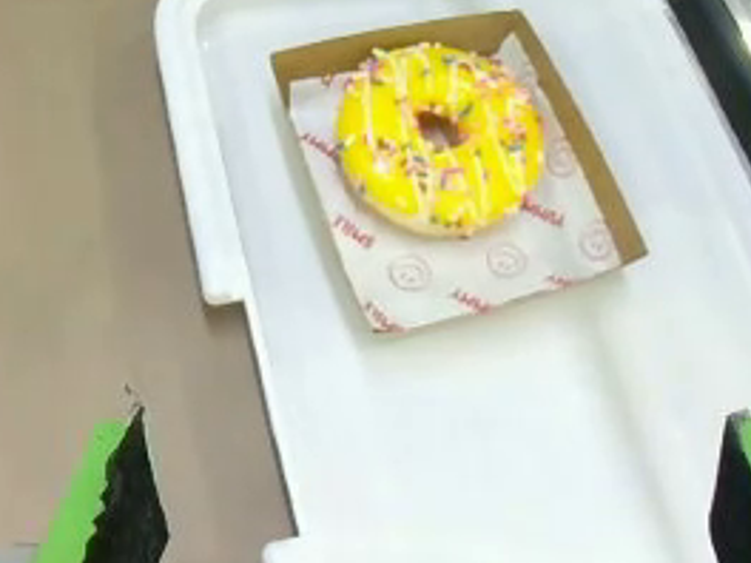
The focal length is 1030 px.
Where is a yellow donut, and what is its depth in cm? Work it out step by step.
Pixel: (442, 140)
Edges: (337, 139), (541, 139)
Apparent size = 541 − 337 = 204 px
Actual size ≈ 9.2 cm
Depth = focal length × actual size ÷ apparent size = 1030 × 9.2 ÷ 204 = 46.5 cm
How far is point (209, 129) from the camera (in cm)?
44.0
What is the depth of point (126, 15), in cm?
49.7
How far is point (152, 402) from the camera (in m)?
0.397
